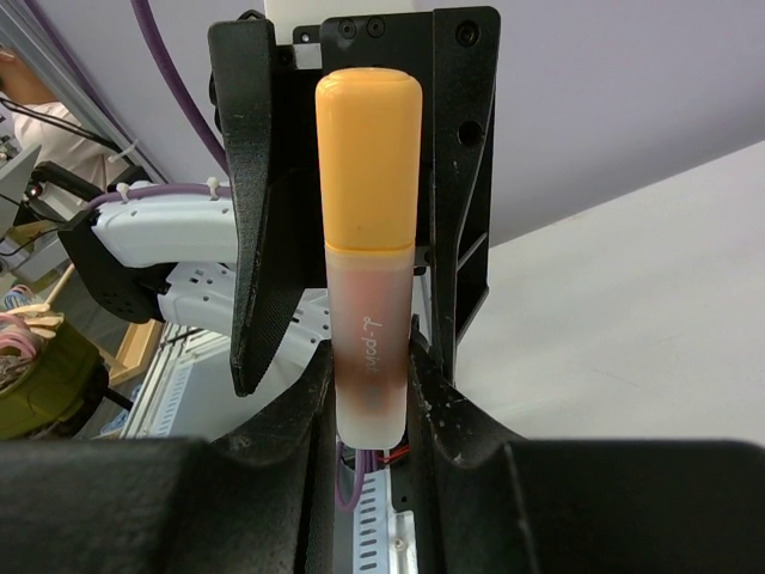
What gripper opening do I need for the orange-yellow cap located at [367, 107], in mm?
22 millimetres
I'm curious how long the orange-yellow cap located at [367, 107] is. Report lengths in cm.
4.0 centimetres
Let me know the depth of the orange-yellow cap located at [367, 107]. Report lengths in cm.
9.5 centimetres
